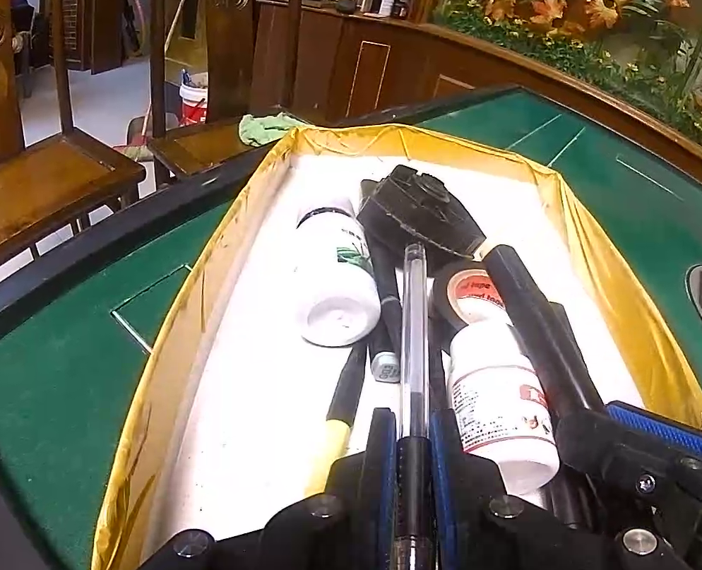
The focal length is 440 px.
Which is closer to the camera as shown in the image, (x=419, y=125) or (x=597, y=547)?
(x=597, y=547)

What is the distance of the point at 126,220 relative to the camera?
0.206 meters

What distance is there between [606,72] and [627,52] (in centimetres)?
10.3

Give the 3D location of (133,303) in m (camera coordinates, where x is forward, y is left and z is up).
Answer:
(0.179, 0.100, -0.007)

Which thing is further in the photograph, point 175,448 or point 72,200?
point 72,200

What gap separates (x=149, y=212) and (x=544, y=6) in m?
1.388

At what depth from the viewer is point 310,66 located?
143.0 cm

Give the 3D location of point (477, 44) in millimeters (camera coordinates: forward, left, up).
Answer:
(1185, -377, 776)

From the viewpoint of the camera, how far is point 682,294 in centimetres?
26.9

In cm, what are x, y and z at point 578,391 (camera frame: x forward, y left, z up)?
(12.4, -7.4, -3.5)

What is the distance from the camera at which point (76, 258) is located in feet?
0.589

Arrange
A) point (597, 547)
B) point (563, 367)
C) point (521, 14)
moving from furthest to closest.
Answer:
point (521, 14)
point (563, 367)
point (597, 547)

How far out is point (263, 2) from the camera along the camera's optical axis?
54.99 inches

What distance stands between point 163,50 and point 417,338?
91.4 centimetres

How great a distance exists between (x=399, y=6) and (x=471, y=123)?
1181mm

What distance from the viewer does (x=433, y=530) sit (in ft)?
0.305

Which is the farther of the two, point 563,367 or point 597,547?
point 563,367

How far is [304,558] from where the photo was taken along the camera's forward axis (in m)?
0.064

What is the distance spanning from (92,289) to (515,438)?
189 mm

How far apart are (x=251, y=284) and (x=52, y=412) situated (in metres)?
0.102

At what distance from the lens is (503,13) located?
3.794 feet

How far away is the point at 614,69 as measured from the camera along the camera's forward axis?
3.466 ft

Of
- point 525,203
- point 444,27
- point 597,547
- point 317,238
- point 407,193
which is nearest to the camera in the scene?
point 597,547
